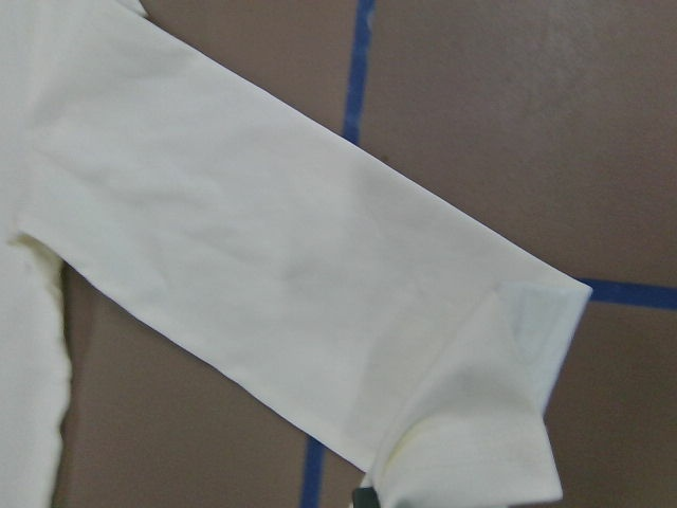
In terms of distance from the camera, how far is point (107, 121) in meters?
0.31

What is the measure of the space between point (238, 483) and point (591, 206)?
9.02 inches

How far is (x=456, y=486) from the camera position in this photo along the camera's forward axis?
153mm

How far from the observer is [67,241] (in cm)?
30.3

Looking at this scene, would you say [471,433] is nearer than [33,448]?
Yes

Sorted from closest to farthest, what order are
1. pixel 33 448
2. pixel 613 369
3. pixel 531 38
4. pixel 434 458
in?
pixel 434 458 < pixel 613 369 < pixel 531 38 < pixel 33 448

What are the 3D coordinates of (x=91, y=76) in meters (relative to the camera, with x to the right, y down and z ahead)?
(-0.161, -0.114, 0.317)

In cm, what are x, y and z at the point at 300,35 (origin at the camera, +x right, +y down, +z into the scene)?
(-2.3, -12.6, 28.4)

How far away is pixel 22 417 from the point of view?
300 mm

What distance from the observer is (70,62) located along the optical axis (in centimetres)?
32.5

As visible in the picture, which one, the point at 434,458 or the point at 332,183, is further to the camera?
the point at 332,183

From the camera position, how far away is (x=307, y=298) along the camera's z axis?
0.861 feet

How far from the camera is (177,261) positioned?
285 mm

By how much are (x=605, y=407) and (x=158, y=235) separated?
0.826ft

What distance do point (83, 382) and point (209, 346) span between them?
3.45 inches

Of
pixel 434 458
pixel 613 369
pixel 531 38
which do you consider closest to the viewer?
pixel 434 458

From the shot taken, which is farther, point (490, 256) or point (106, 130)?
point (106, 130)

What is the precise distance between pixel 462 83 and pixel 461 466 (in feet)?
0.62

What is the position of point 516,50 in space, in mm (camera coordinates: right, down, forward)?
(91, -104, 252)

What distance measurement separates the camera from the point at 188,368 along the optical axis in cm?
27.7

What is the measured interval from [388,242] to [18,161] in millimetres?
257

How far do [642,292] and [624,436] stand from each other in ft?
0.21

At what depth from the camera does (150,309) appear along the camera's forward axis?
286 millimetres
